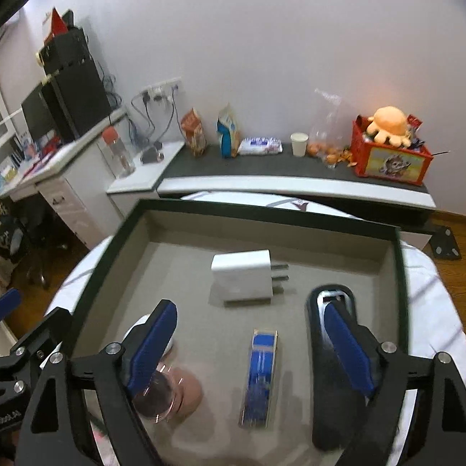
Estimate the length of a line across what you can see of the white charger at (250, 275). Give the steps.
Actual span ≈ 4.5 cm
Edges: (248, 251), (252, 299)
Span in the image = √((252 - 248)² + (299 - 251)²) = 48 px
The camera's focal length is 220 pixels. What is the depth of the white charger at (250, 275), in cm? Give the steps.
Depth = focal length · actual span / span in the image = 220 · 4.5 / 48 = 20.6 cm
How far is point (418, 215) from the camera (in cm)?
74.3
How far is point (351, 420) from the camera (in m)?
0.118
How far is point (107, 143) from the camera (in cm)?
75.7
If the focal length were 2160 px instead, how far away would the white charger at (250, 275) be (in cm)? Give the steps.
Depth = focal length · actual span / span in the image = 2160 · 4.5 / 48 = 202.5 cm
